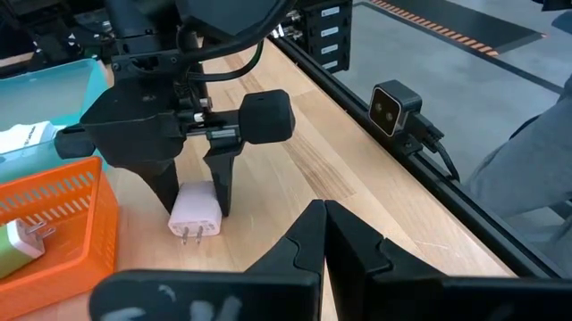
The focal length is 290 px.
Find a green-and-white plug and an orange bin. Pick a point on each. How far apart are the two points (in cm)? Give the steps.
Green-and-white plug: pixel (18, 241), depth ≈ 23.9 cm
Orange bin: pixel (62, 205), depth ≈ 27.8 cm
Offset across the image ≈ 2.5 cm
Depth offset = 27.8 − 23.9 = 3.9 cm
Straight-line distance = √(offset across the image² + depth offset²) = √(2.5² + 3.9²) = 4.6 cm
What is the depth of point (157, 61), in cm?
20.0
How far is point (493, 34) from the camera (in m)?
2.11
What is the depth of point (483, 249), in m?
0.23
